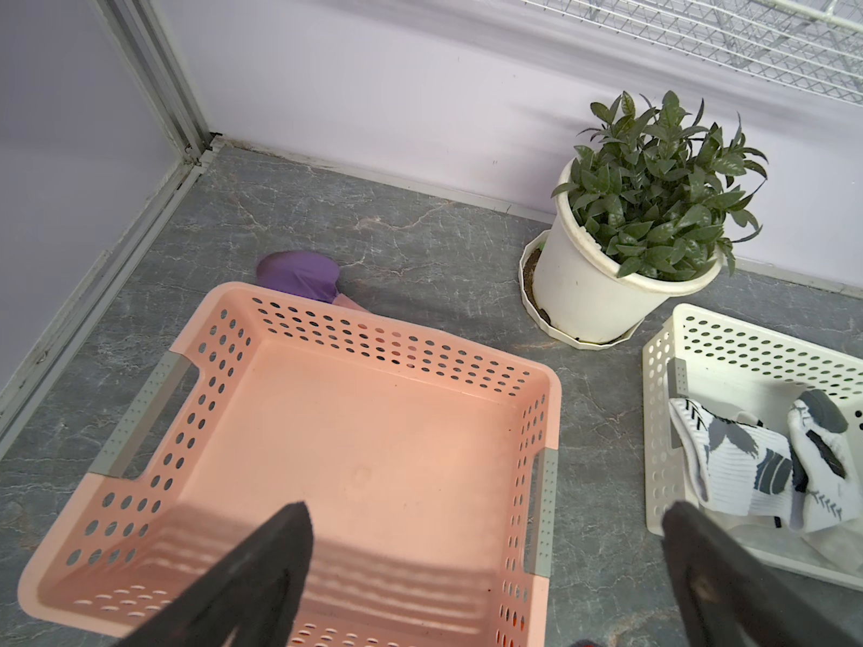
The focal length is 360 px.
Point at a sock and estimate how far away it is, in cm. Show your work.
Location: (739, 456)
Edge pixels: (724, 513), (734, 422)
Apparent span = √((734 − 724)² + (513 − 422)²) = 92 px
Actual span ≈ 7.9 cm
Depth = focal length × actual span ÷ apparent span = 360 × 7.9 ÷ 92 = 30.9 cm
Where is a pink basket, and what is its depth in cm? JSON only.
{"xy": [351, 412], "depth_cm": 34.6}
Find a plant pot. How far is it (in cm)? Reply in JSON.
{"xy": [591, 304], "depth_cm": 36.4}
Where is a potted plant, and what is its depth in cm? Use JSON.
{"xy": [649, 194], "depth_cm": 32.5}
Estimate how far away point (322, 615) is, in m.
0.273
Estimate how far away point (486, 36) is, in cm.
38.2
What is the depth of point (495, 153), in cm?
48.7
